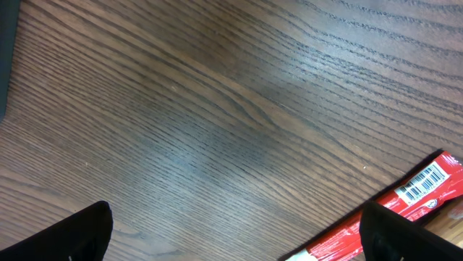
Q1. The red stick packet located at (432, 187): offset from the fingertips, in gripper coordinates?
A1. Right by 0.142 meters, then down by 0.035 meters, then forward by 0.059 meters.

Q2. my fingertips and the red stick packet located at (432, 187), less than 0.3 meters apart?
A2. Yes.

